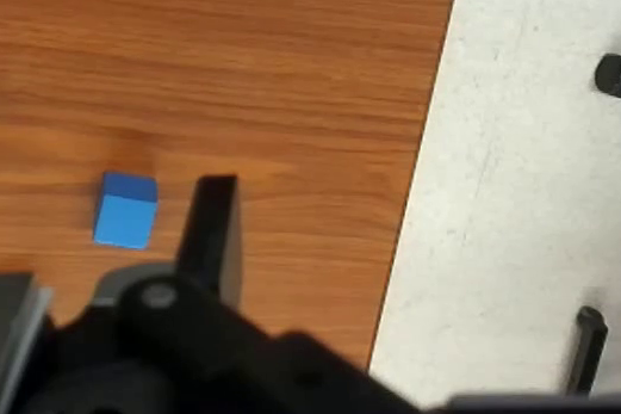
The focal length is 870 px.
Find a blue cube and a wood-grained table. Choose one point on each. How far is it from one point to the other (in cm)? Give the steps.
Blue cube: at (125, 214), depth: about 46.1 cm
Wood-grained table: at (165, 44), depth: about 46.1 cm
Offset in the image plane: about 9.2 cm
Depth offset = 46.1 - 46.1 = 0.0 cm
Distance = sqrt(offset in the image plane^2 + depth offset^2) = sqrt(9.2^2 + 0.0^2) = 9.2 cm
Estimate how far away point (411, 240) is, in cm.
140.4
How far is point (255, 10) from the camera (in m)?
0.463
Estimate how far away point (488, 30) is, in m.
1.275
